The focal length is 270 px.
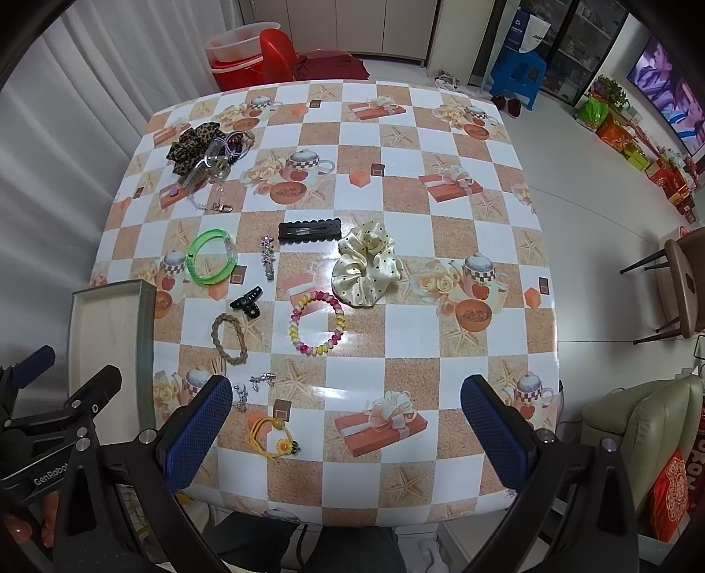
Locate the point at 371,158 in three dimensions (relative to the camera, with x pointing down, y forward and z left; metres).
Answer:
(-0.216, 0.373, -0.039)

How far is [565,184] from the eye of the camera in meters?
1.051

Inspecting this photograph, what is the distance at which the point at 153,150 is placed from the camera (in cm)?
39.8

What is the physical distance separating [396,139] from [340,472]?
0.486 meters

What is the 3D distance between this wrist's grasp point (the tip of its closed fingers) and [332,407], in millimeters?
181

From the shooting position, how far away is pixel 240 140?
14.88 inches

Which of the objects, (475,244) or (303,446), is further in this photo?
(475,244)

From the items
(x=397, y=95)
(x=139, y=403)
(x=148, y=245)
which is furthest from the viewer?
(x=397, y=95)

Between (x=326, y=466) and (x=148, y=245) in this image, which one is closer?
(x=326, y=466)

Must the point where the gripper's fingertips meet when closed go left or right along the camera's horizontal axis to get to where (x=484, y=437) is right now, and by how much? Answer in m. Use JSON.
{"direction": "right", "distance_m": 0.053}

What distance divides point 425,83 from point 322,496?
1.932 m

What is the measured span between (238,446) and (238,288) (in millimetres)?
199

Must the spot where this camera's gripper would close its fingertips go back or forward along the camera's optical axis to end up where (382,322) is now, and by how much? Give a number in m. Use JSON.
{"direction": "forward", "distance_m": 0.185}

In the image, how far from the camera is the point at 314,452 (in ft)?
0.896

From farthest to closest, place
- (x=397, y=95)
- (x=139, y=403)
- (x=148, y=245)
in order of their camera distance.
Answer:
(x=397, y=95) → (x=148, y=245) → (x=139, y=403)

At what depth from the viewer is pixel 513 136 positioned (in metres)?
1.127

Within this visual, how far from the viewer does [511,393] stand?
286mm

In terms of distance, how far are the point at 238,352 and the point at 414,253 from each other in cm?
25.1

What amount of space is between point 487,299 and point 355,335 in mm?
179

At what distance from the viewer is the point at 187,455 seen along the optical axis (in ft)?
0.232

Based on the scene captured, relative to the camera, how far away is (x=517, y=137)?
112.7 centimetres

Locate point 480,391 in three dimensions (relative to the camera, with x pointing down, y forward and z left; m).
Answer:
(0.036, 0.094, -0.054)

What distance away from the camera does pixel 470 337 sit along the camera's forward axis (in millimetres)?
307

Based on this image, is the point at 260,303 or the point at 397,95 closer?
the point at 260,303

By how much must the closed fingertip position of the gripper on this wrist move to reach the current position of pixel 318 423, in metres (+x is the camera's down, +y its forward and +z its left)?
(0.102, 0.154, 0.032)

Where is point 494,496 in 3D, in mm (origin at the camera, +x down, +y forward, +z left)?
(257, 246, -195)

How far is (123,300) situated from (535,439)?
0.484 meters
